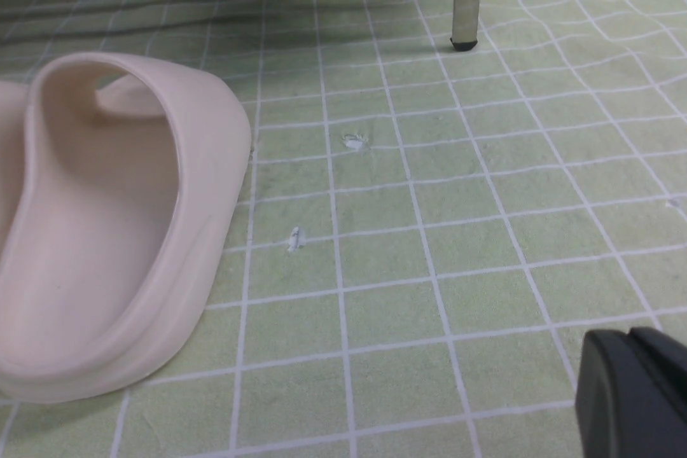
Operator: From the camera, how far is the cream slide? Roughly is fine.
Robot: About 31 cm.
Operator: how wide would u say the cream slide is
Roughly is fine.
Robot: About 10 cm.
